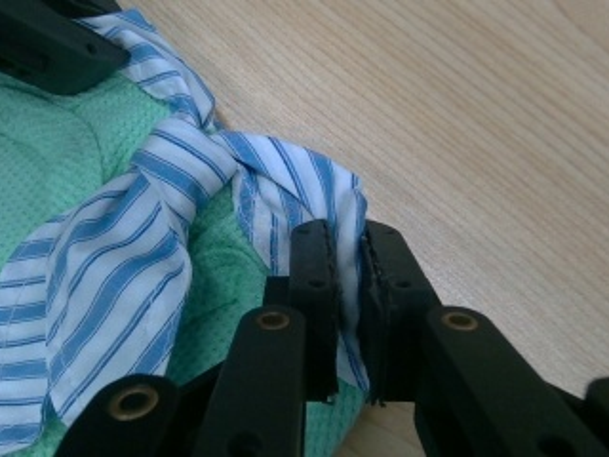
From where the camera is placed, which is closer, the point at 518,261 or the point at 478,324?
the point at 478,324

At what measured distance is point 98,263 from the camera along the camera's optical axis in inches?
3.62

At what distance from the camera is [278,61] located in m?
0.126

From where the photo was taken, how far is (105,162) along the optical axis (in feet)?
0.364

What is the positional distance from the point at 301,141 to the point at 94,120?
0.058m

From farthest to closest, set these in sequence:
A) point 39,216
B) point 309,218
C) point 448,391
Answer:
1. point 39,216
2. point 309,218
3. point 448,391

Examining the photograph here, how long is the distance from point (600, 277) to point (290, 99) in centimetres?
9.8

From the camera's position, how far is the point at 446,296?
4.30 inches

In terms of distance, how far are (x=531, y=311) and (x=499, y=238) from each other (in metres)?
0.020

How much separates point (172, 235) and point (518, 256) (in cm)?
8.8

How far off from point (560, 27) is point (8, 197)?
16.6 centimetres

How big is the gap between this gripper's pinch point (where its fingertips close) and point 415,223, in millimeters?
23

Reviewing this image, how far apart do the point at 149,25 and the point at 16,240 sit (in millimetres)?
71

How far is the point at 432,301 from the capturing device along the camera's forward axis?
2.90 inches

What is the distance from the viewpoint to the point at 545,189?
112mm

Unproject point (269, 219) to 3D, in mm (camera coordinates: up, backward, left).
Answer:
(2, -90, 8)

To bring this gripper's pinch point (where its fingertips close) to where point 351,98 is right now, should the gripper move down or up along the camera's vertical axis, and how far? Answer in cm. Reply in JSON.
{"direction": "up", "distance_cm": 4.7}

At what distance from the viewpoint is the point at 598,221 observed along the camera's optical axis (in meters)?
0.109

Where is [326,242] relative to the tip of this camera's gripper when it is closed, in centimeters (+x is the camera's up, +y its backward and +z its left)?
(0.6, 2.7, 0.5)

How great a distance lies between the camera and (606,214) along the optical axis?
0.109 metres

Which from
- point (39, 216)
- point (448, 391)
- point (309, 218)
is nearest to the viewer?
point (448, 391)

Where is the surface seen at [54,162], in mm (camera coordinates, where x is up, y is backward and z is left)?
(18, -114, 69)

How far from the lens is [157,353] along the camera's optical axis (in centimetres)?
7.8

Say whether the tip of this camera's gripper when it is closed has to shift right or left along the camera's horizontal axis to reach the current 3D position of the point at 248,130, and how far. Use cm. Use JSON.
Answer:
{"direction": "left", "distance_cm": 2.6}

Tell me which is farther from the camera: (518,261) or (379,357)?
(518,261)

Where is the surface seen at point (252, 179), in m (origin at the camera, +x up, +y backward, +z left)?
(0.011, -0.092, 0.012)

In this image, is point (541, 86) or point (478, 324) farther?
point (541, 86)
